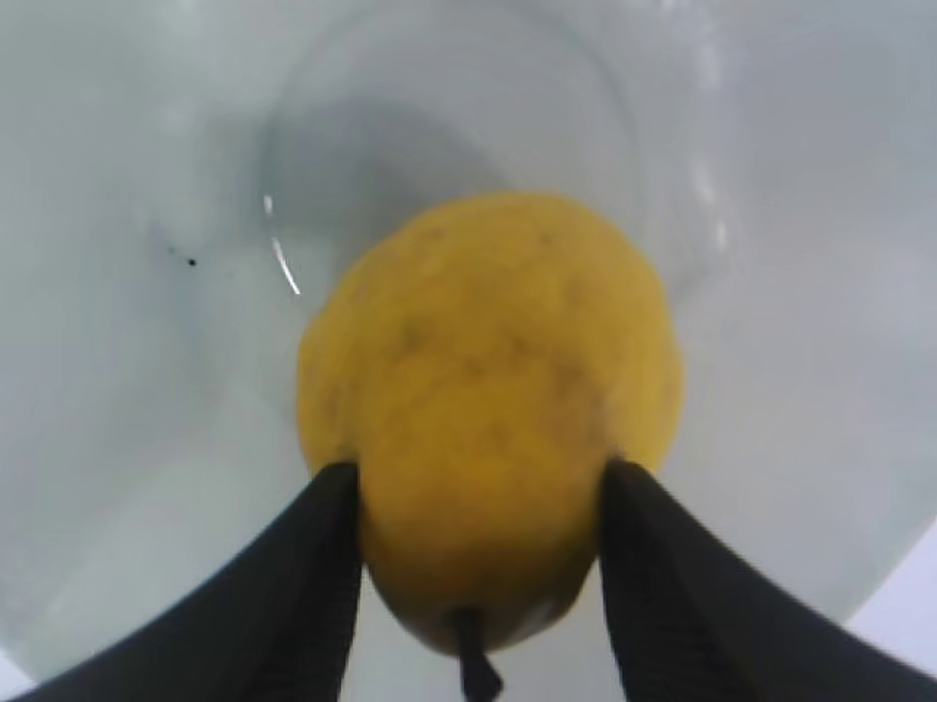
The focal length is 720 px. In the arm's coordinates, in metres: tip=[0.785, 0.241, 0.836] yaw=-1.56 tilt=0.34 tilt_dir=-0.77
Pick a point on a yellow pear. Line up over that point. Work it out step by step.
Yellow pear: at (491, 424)
Spot straight below the gripper: (482, 516)
Gap right in the image: about -0.003 m
Gap up in the image: about 0.020 m
Image right, in the arm's axes = (cos(yaw), sin(yaw)) = (cos(-1.56), sin(-1.56)) = (0.011, -1.000)
Image up, in the arm's axes = (-sin(yaw), cos(yaw)) = (1.000, 0.011)
Move = gap right * image right + gap up * image up = -0.003 * (0.011, -1.000) + 0.020 * (1.000, 0.011) = (0.020, 0.003) m
Goal = tip + move = (0.785, 0.241) + (0.020, 0.003) = (0.805, 0.244) m
Distance to move = sqrt(0.020^2 + 0.003^2) = 0.02022 m
Lined up to begin with (within 0.02 m)? 0.02022 >= 0.02, so no
